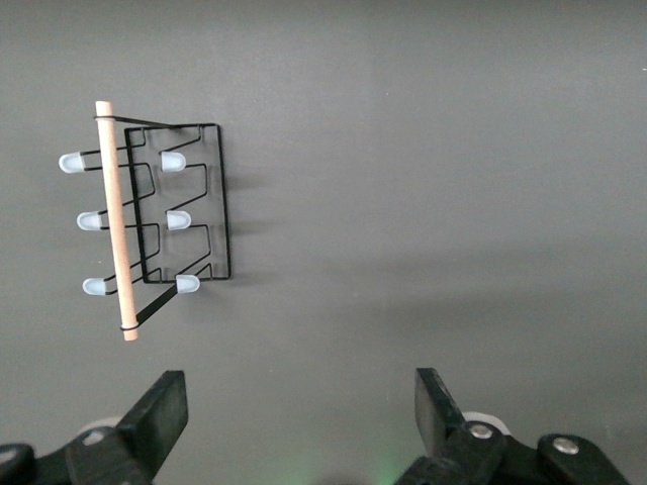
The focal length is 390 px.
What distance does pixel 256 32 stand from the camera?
1.719 feet

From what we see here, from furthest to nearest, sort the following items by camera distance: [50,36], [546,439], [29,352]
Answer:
[29,352], [50,36], [546,439]

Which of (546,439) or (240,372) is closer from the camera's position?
(546,439)

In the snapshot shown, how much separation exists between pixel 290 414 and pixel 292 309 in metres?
0.18

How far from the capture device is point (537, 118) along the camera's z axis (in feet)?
1.78

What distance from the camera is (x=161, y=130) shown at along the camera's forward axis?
0.55 meters

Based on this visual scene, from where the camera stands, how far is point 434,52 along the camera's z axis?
1.726ft

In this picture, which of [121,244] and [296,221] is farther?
[296,221]

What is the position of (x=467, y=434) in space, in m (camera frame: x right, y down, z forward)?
(0.038, 0.051, 0.105)

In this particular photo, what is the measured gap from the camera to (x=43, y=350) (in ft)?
2.03

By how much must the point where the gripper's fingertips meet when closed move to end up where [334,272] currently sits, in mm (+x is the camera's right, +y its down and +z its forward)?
(22, -24, 426)

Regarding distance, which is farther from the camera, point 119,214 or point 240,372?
point 240,372

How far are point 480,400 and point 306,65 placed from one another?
1.892 ft

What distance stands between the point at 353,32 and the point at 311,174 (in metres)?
0.20

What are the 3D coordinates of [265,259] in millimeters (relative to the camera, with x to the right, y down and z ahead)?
(-92, 18, 587)

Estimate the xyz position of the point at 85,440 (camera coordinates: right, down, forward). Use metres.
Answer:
(-0.063, 0.051, 0.102)

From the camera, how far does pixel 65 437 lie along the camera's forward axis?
649mm

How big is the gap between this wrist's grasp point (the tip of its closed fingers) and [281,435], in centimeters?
54.8

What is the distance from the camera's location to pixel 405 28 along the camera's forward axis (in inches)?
20.50

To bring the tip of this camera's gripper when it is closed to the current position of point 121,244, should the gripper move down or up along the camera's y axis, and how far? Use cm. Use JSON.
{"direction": "up", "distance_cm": 6.5}

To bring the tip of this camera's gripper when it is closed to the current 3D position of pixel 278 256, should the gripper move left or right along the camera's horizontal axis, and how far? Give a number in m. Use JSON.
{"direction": "left", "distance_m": 0.061}

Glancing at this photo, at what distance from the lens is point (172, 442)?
0.14m

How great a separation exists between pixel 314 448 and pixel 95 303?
0.42 m

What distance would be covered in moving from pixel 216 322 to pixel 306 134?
0.32m

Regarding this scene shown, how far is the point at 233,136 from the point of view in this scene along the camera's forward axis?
0.55 m

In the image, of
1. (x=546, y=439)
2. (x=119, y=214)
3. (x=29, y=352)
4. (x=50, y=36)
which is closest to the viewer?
(x=546, y=439)

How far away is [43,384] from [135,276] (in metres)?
0.25
